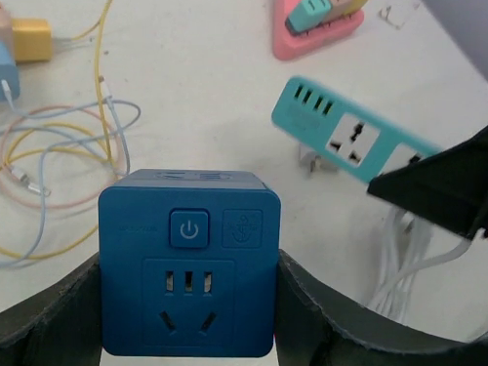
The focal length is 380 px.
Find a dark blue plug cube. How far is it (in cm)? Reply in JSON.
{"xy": [189, 238], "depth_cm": 12.1}
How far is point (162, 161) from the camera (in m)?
0.429
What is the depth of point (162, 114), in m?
0.453
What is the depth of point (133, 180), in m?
0.135
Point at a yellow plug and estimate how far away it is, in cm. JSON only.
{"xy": [33, 43], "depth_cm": 41.7}
